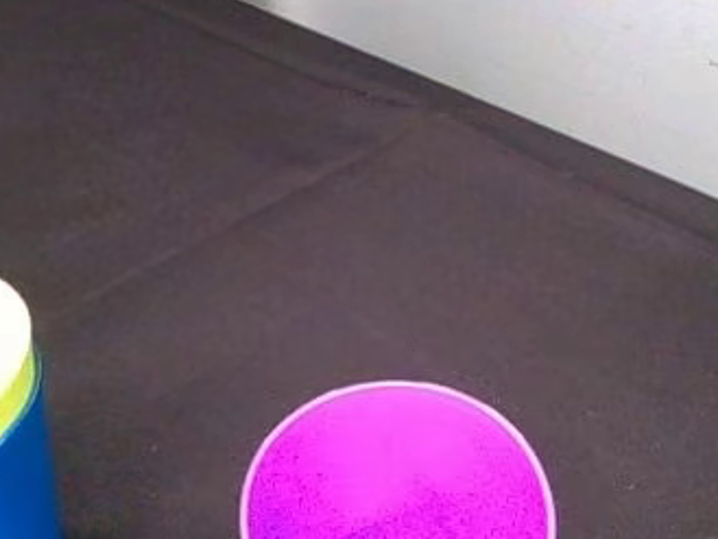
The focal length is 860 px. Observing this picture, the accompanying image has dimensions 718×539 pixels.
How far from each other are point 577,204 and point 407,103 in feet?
0.41

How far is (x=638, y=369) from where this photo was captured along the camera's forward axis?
319mm

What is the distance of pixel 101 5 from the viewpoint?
1.942ft

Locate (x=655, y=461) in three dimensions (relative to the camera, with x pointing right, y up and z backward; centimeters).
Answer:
(9.9, -6.4, -28.4)

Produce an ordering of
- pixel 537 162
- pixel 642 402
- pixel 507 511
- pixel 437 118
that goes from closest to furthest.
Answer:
pixel 507 511 → pixel 642 402 → pixel 537 162 → pixel 437 118

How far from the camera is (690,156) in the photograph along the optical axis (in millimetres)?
710

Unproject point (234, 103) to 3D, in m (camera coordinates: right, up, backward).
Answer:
(-0.069, 0.092, -0.481)

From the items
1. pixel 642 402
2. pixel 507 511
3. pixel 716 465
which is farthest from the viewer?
pixel 642 402

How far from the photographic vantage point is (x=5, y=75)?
1.645ft

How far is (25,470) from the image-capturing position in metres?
0.19

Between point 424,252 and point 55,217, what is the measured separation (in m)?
0.17

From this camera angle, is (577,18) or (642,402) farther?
(577,18)

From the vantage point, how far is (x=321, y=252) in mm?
372

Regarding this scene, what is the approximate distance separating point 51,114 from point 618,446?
34.2cm

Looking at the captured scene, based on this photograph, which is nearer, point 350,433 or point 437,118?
point 350,433

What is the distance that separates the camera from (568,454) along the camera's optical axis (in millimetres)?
286

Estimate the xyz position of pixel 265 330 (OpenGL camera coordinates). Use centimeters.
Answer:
(-3.6, -2.4, -33.1)

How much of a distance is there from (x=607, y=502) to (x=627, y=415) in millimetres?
41

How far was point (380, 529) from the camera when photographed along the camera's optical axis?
0.19m

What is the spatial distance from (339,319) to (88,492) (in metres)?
0.12

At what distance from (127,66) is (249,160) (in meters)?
0.14

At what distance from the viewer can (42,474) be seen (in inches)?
7.77
